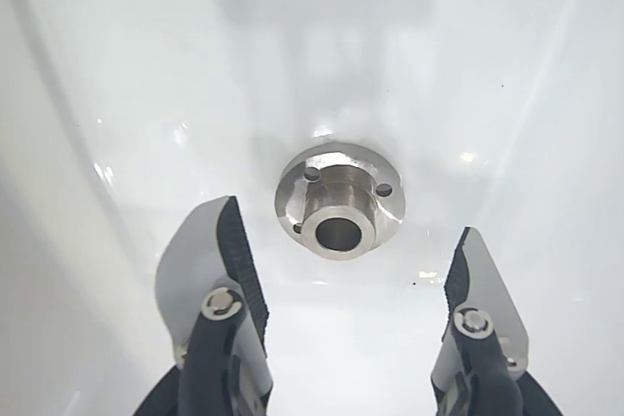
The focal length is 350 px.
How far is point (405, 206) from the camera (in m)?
0.159
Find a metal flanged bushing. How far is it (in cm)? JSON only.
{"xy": [339, 199], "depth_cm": 13.3}
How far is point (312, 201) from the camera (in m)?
0.137
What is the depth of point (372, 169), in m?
0.138
